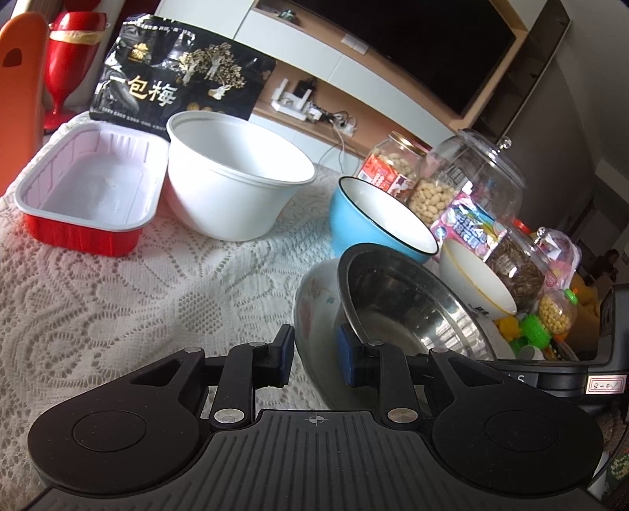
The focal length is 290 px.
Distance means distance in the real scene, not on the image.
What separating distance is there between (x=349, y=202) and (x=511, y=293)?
37.9 cm

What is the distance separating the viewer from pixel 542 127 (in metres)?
2.273

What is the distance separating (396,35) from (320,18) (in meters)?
0.490

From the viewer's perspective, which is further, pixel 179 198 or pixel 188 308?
pixel 179 198

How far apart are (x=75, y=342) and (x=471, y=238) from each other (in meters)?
0.568

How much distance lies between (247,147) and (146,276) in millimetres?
194

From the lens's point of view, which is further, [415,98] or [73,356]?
[415,98]

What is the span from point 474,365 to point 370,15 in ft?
6.313

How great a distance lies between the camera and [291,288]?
0.821 feet

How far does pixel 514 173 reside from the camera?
528 millimetres

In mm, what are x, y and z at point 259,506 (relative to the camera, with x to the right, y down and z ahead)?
(-9, 41, 35)

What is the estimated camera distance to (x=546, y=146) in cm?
247.6

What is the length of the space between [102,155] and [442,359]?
0.353 m

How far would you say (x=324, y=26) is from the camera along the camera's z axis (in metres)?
1.338

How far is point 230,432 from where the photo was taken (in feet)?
0.176

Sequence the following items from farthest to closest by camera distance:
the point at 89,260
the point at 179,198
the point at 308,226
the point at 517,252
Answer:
the point at 517,252
the point at 308,226
the point at 179,198
the point at 89,260

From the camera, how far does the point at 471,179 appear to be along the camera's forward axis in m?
0.564

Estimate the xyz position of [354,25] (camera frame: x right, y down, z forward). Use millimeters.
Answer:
(225, -1378, 1316)

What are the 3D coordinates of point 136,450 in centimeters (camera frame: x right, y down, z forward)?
(-3.7, 3.9, 4.2)

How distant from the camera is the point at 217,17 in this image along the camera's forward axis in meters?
1.022

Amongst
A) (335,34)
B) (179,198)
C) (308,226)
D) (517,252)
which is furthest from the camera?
(335,34)

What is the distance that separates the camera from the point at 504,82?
5.813 feet

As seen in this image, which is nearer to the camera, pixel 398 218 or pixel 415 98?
pixel 398 218
